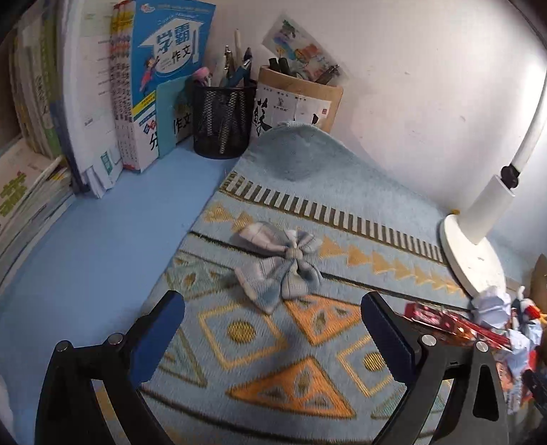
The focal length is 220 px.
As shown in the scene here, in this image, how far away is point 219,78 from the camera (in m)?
0.20

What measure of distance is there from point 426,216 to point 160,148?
1.239ft

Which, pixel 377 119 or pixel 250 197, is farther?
pixel 377 119

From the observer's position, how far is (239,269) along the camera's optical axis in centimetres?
15.2

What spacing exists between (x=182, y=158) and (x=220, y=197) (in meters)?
0.10

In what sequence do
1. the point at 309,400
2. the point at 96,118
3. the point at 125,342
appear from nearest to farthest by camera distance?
the point at 125,342 → the point at 309,400 → the point at 96,118

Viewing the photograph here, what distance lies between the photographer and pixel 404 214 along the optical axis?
0.25 metres

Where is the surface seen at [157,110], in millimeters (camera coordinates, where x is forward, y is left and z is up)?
(207, 135, 132)

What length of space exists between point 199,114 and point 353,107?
0.20 m

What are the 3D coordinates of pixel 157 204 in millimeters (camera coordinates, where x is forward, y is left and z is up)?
(200, 117, 19)

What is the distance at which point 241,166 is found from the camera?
233mm

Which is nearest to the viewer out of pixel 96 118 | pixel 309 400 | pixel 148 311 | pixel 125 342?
pixel 125 342

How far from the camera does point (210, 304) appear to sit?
141 millimetres

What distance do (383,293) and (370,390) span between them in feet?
0.28

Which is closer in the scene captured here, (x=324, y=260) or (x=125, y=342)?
(x=125, y=342)

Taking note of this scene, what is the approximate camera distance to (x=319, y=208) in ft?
0.76

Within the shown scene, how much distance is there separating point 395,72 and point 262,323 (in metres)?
0.31

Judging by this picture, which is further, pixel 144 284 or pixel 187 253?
pixel 187 253

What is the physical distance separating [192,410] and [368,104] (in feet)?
1.17

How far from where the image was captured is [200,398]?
0.312ft

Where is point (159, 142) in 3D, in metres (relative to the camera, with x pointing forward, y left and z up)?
(0.239, 0.144, 0.103)

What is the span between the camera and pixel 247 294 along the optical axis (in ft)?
0.46

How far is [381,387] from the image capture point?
0.11 metres
